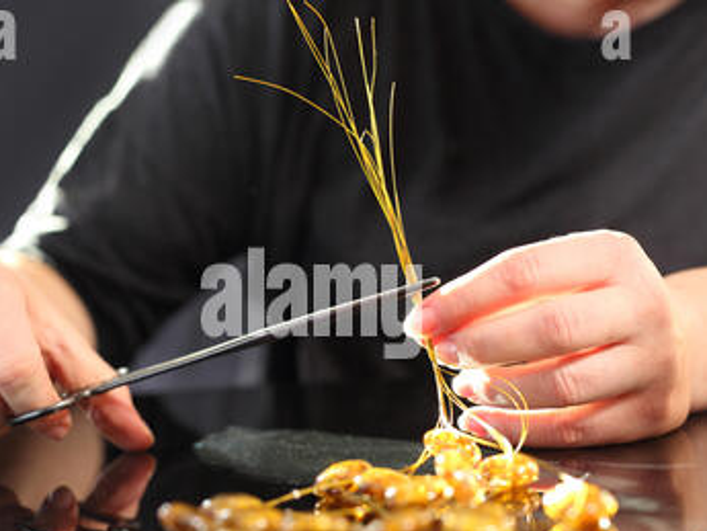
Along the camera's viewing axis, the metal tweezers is 46.4 centimetres out.
